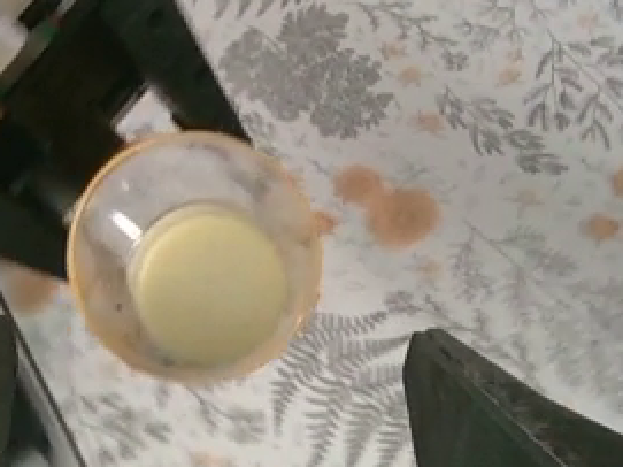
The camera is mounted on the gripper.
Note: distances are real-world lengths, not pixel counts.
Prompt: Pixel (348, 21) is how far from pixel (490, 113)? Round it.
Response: 15 centimeters

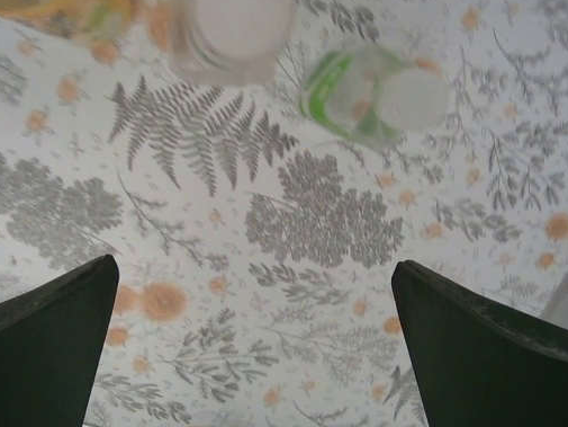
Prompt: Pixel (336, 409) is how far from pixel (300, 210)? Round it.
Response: 23 centimeters

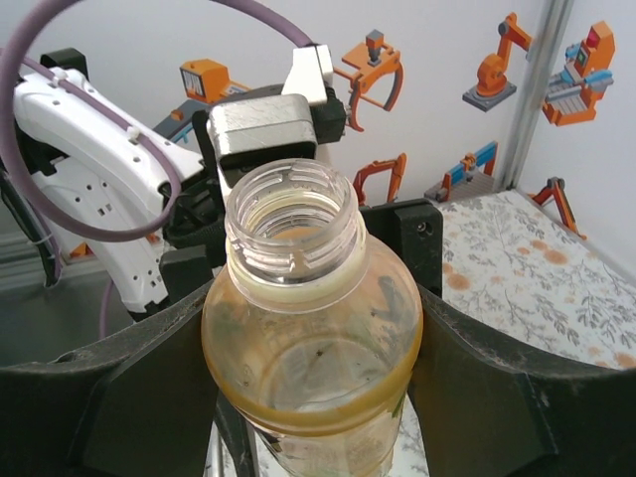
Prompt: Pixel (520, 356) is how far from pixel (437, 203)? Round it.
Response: 94 centimeters

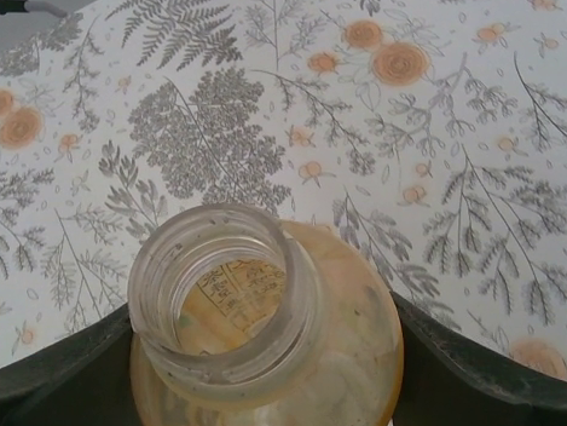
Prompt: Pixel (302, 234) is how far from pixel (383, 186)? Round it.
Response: 20 centimeters

